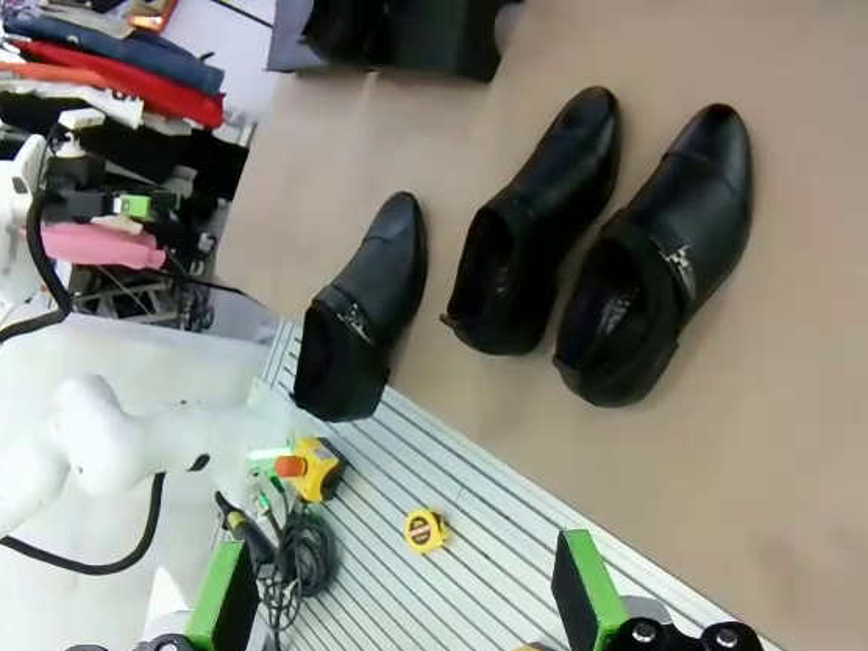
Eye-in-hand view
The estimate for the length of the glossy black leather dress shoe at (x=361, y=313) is 270 mm.
